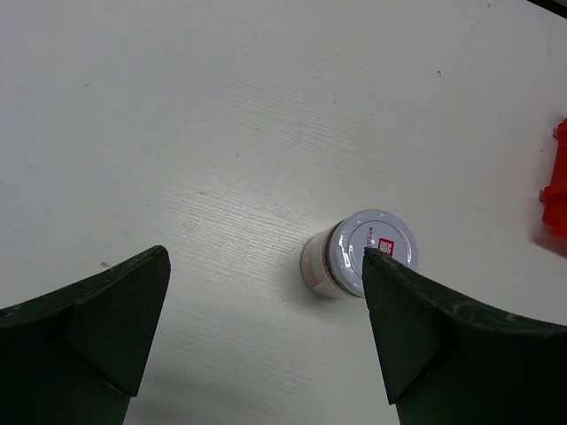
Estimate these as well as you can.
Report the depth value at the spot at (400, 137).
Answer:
372 mm.
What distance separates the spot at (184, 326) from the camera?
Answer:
290 mm.
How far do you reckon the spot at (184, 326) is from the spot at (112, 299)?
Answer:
205 mm.
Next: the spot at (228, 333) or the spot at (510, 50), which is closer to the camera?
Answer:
The spot at (228, 333).
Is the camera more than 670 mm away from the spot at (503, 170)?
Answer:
Nope.
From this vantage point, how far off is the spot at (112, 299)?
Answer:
100 mm.
